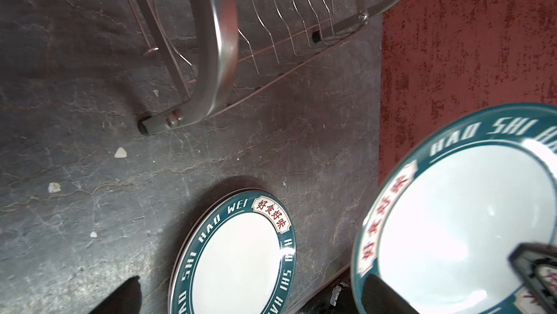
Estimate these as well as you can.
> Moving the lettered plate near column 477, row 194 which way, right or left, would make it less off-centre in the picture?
left
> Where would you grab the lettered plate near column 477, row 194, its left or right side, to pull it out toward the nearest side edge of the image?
right
